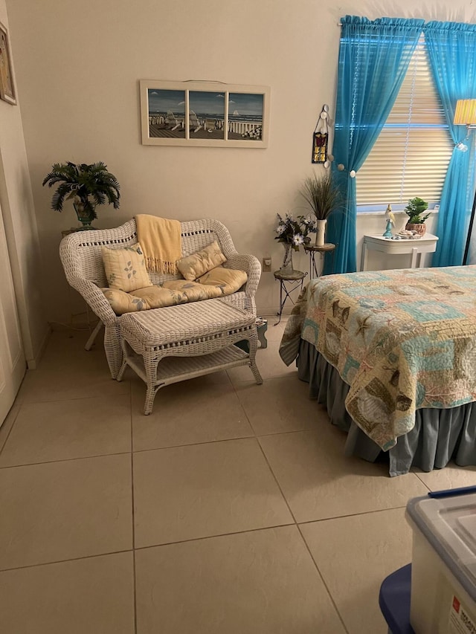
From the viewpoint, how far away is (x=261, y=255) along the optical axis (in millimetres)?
4129

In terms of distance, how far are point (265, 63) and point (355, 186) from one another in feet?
4.05

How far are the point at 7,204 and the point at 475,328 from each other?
2.65 meters

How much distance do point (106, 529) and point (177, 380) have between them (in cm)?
97

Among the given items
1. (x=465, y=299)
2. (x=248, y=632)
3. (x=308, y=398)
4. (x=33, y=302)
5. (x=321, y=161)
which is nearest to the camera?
(x=248, y=632)

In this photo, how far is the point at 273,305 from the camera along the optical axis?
169 inches

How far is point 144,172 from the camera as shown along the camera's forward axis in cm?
371

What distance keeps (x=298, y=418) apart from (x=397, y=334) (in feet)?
2.73

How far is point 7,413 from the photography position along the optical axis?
2.60 metres

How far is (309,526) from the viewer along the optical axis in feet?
6.07

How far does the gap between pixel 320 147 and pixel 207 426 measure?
262cm

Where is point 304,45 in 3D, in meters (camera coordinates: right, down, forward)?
(0.52, -2.13, 3.71)

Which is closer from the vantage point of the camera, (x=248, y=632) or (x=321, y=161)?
(x=248, y=632)

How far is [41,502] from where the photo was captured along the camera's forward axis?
1965mm

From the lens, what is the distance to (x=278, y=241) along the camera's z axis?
3975 millimetres

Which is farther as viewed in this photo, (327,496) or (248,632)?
(327,496)

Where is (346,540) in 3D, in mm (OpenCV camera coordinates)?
(412, 847, 1787)

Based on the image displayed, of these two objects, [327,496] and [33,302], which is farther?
[33,302]

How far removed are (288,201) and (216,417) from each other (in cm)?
219

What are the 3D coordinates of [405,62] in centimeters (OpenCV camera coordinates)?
(139, -211, 392)

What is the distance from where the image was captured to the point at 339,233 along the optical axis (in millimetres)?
4133

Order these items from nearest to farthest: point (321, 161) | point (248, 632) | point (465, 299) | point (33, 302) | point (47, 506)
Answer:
point (248, 632) → point (47, 506) → point (465, 299) → point (33, 302) → point (321, 161)

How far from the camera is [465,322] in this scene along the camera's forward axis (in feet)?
6.87
